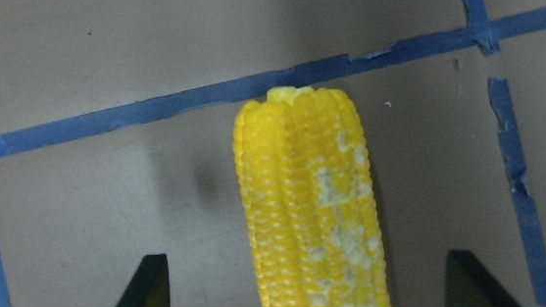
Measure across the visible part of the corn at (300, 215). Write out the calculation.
Real span ≈ 4.9 cm
Edges: (247, 224), (375, 203)
Span in pixels = √((375 − 247)² + (224 − 203)²) = 130 px
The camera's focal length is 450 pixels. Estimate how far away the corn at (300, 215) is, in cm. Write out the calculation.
Depth = focal length × real span ÷ span in pixels = 450 × 4.9 ÷ 130 = 17.0 cm
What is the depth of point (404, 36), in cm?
20.5
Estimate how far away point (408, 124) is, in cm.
20.6
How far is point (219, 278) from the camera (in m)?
0.204
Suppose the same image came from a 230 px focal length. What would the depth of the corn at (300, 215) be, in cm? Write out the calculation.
Depth = focal length × real span ÷ span in pixels = 230 × 4.9 ÷ 130 = 8.7 cm
